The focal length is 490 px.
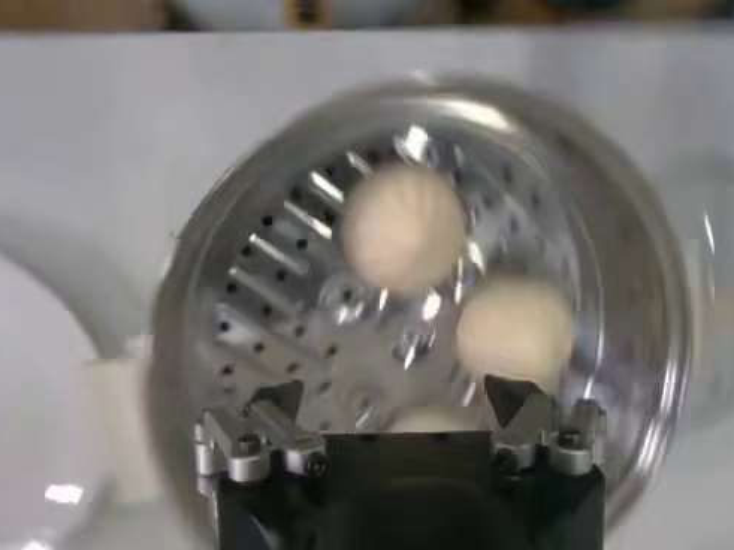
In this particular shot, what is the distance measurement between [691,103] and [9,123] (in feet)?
2.04

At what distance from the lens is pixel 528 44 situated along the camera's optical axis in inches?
17.80

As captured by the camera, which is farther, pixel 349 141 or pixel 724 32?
pixel 724 32

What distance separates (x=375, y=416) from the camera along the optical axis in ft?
1.07

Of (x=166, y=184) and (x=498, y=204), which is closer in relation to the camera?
(x=498, y=204)

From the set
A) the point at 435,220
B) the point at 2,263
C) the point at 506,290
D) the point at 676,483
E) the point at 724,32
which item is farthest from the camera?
the point at 676,483

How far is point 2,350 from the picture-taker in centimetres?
41.4

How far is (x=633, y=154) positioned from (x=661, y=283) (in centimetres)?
24.7

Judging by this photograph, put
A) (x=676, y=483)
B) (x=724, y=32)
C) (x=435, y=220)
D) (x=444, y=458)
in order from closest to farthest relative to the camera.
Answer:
(x=444, y=458) < (x=435, y=220) < (x=724, y=32) < (x=676, y=483)

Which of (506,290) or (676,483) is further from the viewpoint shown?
(676,483)

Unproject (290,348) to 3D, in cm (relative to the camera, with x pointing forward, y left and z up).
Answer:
(31.2, 4.8, -4.7)

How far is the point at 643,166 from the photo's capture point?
490 millimetres

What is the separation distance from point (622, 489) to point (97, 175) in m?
0.46

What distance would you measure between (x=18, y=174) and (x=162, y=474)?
29.4 cm

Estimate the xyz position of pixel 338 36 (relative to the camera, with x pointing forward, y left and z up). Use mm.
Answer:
(428, 24, 205)

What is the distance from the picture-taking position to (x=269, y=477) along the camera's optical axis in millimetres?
147

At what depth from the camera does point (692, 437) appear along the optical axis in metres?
0.56

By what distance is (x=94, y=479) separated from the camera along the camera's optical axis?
435 millimetres

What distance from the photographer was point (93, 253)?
0.42 meters

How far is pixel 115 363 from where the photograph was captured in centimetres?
25.3

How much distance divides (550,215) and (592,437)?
199 mm

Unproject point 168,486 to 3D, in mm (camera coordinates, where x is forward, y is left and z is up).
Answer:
(259, 104, -111)

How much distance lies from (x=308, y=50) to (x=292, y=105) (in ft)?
0.16
